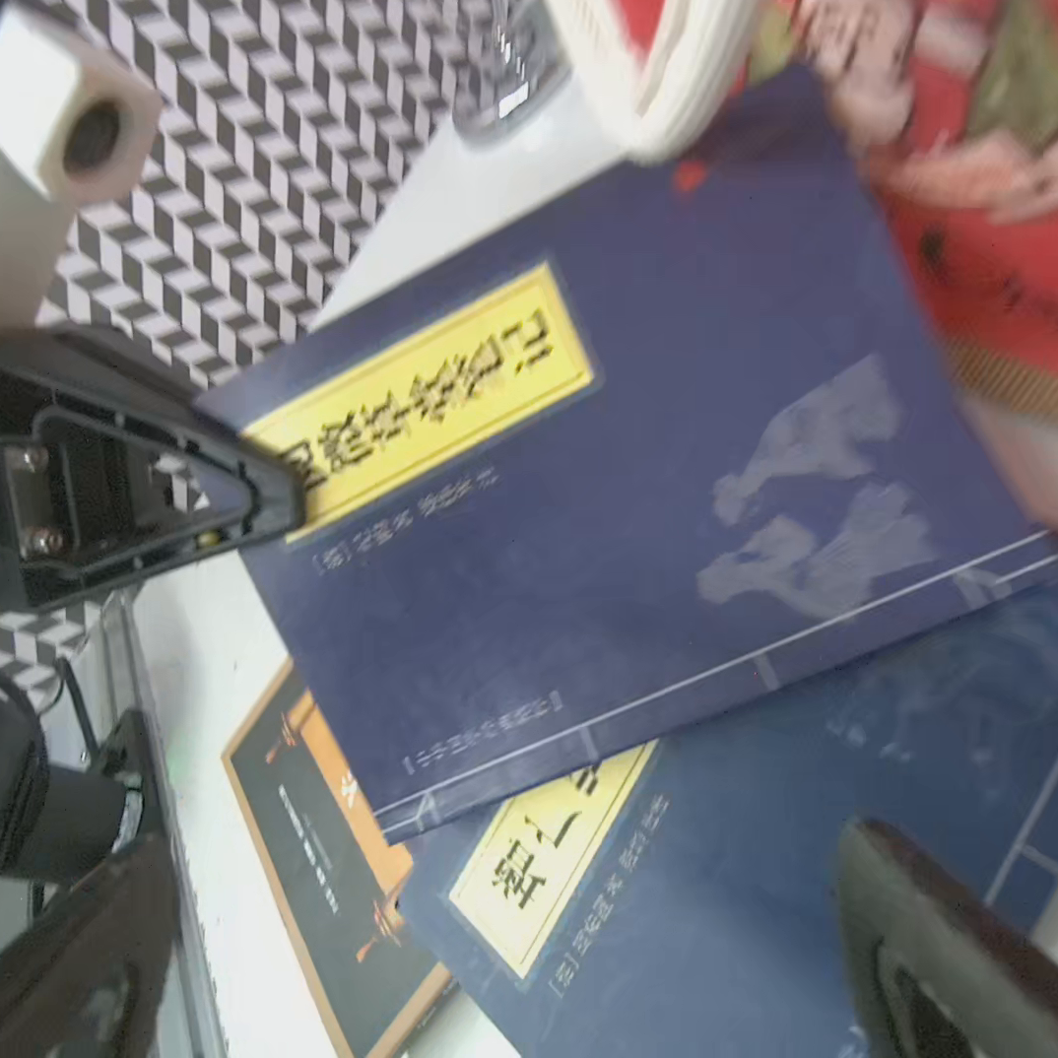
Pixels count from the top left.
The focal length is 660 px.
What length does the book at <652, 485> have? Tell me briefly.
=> 18 centimeters or so.
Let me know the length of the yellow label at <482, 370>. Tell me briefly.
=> Roughly 8 centimeters at its longest.
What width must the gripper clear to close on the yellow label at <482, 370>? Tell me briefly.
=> Looks like 3 centimeters.
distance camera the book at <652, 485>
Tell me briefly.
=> Close to 17 centimeters.
